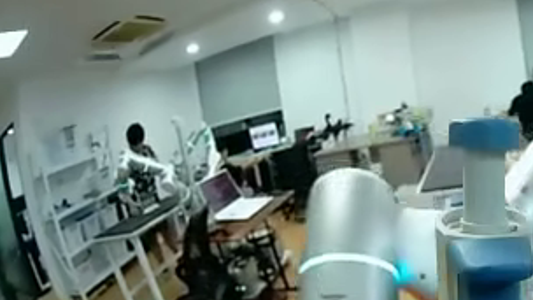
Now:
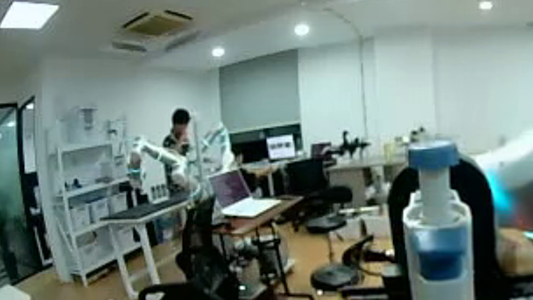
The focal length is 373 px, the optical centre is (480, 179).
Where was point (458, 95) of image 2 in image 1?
[438, 68]
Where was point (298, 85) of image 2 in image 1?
[276, 71]
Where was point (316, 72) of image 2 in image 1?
[293, 57]
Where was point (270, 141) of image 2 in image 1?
[253, 130]
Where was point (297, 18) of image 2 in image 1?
[270, 6]
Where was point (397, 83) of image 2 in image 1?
[375, 61]
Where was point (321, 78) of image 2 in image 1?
[299, 62]
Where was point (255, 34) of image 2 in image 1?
[228, 26]
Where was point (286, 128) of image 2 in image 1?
[268, 116]
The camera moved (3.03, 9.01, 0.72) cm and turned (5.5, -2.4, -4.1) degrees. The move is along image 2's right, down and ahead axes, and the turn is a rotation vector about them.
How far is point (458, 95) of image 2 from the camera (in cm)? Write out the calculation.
In image 1: (438, 68)
Lens distortion: small
With the camera's turn undone = (438, 68) rotated by (-5.5, 2.4, 4.1) degrees = (461, 104)
Shift in y = 104 - 95 = 9 px, too small to triangulate
Estimated depth ≈ 523.4 cm
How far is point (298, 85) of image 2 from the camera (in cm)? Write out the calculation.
In image 1: (276, 71)
Lens distortion: too large to triangulate
Estimated depth ≈ 524.2 cm
